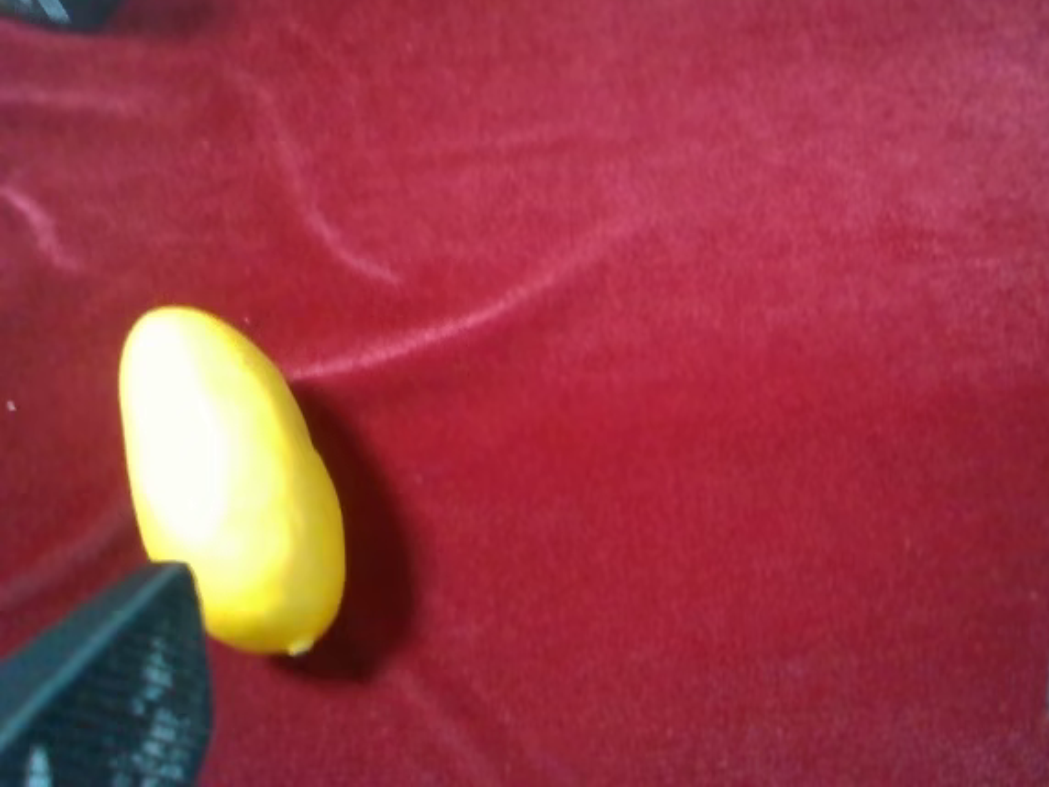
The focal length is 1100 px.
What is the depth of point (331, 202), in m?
0.460
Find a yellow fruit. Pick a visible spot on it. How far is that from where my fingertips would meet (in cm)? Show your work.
Where the fingertips would meet: at (627, 636), depth ≈ 12.0 cm
Yellow fruit: at (233, 498), depth ≈ 33.0 cm
Ahead = object depth − fingertip depth = 33.0 − 12.0 = 21.0 cm
Right of the fingertips ≈ -10.9 cm
Down from the fingertips ≈ 1.2 cm
Straight-line distance = √(ahead² + right² + down²) = √(21.0² + (-10.9)² + 1.2²) = 23.7 cm
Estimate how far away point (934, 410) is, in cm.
39.1
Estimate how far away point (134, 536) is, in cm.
38.8
